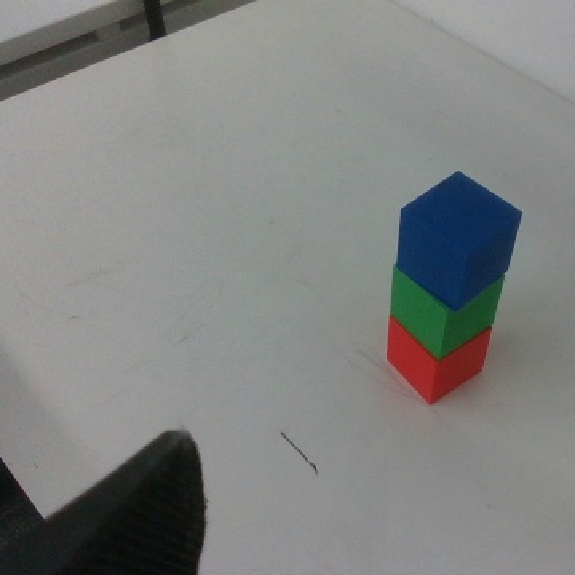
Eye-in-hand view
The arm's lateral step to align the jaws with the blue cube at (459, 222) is 3.7 centimetres right.
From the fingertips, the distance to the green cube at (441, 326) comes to 32.8 centimetres.
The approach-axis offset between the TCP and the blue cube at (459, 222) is 29.9 centimetres.
